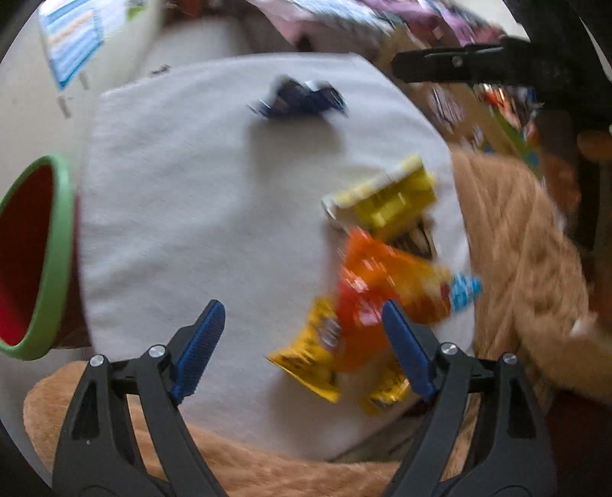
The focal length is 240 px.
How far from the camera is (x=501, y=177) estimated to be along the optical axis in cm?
24.7

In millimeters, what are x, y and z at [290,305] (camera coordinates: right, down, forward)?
(-11, 49, 175)

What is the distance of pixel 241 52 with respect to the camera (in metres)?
1.039

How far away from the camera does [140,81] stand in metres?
0.232

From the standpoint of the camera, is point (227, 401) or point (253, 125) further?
point (253, 125)

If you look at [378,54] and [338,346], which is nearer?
[338,346]

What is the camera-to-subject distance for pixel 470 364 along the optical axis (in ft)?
0.192

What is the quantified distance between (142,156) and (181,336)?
0.677ft

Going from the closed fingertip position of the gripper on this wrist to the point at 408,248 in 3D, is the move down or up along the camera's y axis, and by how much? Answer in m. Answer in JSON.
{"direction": "up", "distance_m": 0.028}

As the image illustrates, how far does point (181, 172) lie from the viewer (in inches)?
7.70

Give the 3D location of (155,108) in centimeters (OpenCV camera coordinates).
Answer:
(-19.0, -16.8, 21.8)

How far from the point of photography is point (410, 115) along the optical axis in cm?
32.4

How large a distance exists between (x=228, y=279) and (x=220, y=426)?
118 millimetres

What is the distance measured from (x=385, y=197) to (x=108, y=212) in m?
0.250

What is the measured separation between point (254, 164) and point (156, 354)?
19.0 cm

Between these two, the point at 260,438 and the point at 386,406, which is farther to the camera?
the point at 386,406

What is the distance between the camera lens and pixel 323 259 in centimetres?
19.5

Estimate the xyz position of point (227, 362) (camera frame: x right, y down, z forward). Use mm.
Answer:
(-57, 88, 148)

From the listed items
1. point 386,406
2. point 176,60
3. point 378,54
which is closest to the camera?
point 386,406

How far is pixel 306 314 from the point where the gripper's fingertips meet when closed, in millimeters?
49

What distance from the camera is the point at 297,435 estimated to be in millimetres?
135

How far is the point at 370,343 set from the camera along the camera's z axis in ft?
0.437

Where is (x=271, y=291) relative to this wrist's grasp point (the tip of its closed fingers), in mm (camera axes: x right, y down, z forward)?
(-25, 4, 45)

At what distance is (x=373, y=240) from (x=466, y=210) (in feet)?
0.654

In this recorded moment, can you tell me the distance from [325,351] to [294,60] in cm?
42.2

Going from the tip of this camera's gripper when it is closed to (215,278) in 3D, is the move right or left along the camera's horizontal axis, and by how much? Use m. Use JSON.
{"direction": "left", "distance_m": 0.068}

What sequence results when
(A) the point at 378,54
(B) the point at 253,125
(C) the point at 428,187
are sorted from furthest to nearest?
(A) the point at 378,54 → (B) the point at 253,125 → (C) the point at 428,187
